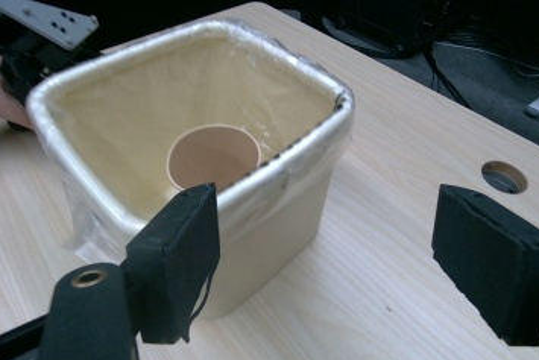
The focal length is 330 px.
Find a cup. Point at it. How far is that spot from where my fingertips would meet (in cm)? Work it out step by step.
Where the fingertips would meet: at (322, 207), depth ≈ 11.2 cm
Cup: at (213, 154), depth ≈ 27.6 cm
Ahead = object depth - fingertip depth = 27.6 - 11.2 = 16.4 cm
Right of the fingertips ≈ -7.8 cm
Down from the fingertips ≈ -3.3 cm
Total distance = √(ahead² + right² + down²) = √(16.4² + (-7.8)² + (-3.3)²) = 18.5 cm
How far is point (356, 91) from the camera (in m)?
0.456
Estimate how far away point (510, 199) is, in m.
0.347
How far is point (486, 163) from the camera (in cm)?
37.9
